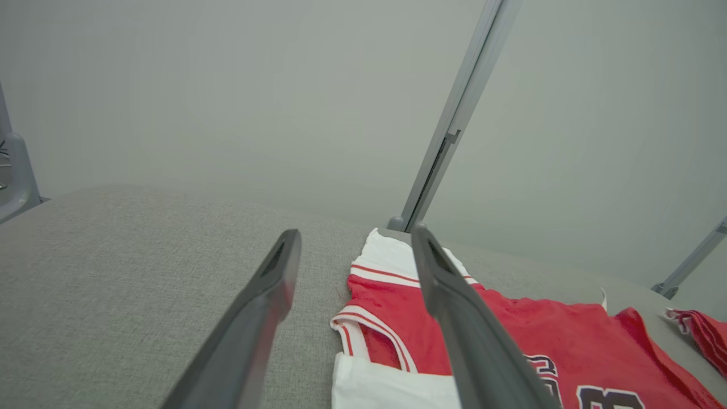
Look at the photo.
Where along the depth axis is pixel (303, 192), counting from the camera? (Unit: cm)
72.3 centimeters.
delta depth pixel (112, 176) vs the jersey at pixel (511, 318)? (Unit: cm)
36.9 centimeters.
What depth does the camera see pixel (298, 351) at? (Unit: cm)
20.9 centimeters.
